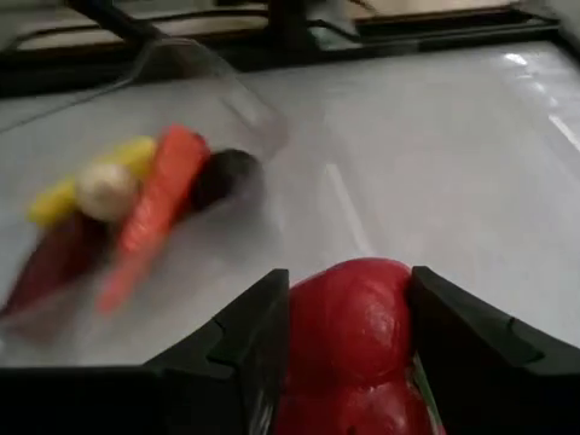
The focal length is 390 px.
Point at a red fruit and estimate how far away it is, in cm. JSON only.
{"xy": [351, 337], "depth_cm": 8.7}
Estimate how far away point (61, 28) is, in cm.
45.8
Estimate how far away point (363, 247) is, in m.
0.32
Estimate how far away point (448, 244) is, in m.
0.32
